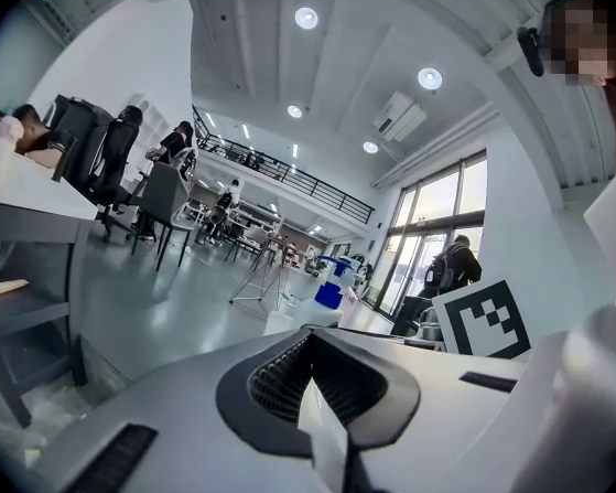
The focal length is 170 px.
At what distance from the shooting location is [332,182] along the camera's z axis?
6.835m

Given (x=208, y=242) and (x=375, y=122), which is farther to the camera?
(x=375, y=122)

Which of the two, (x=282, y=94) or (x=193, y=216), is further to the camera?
(x=193, y=216)

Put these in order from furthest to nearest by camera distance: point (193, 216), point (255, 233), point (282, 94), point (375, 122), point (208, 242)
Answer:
1. point (193, 216)
2. point (282, 94)
3. point (375, 122)
4. point (208, 242)
5. point (255, 233)

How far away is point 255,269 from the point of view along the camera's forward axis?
2910 mm

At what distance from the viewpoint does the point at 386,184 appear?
19.894ft

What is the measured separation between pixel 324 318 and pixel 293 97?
7.476 metres

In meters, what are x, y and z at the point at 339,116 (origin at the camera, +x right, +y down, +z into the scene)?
(1.147, -4.731, 5.105)

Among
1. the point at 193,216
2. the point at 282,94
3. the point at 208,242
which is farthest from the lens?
the point at 193,216

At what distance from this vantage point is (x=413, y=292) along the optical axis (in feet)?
10.977

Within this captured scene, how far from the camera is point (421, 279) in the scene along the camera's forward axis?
129.65 inches

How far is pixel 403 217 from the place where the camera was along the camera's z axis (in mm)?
4889

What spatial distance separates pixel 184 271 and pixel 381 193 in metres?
7.054

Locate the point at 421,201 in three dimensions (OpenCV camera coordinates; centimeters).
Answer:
(335.2, -134.3, 428.8)

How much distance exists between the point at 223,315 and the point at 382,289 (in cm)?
431.0

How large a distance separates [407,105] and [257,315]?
17.606ft

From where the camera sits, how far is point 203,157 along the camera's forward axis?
544.7 cm

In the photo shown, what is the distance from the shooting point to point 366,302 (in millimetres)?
4851

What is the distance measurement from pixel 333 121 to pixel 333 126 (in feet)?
0.663

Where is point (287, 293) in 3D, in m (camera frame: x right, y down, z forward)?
(-0.300, 0.680, 2.329)

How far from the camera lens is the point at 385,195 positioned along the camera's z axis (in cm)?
611.7

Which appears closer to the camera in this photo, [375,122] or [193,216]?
[375,122]

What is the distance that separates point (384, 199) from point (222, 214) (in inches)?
223.92
